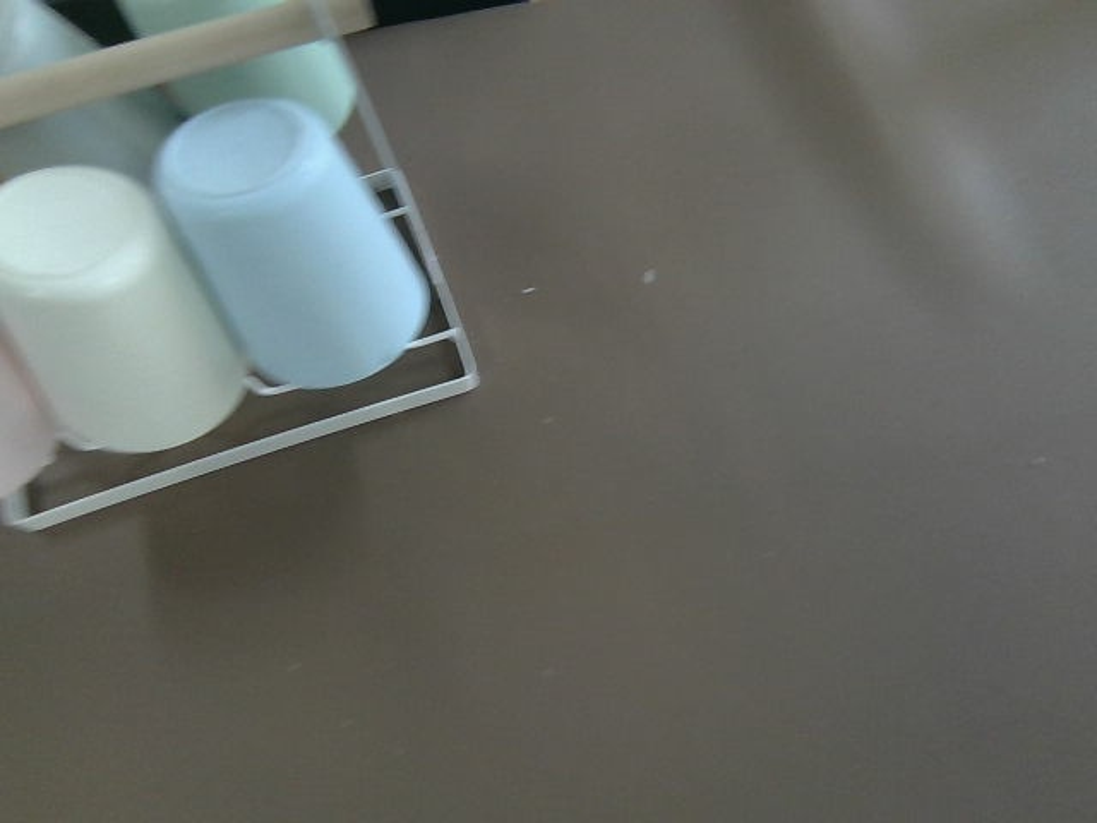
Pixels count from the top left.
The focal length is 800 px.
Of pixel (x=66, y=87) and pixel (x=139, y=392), pixel (x=66, y=87) is higher.
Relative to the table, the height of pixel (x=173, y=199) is 158mm.
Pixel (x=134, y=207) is 159mm above the table.
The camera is 365mm above the table.
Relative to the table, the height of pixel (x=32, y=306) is 155mm.
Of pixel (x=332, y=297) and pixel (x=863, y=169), pixel (x=332, y=297) is higher.
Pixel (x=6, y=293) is 158mm above the table.
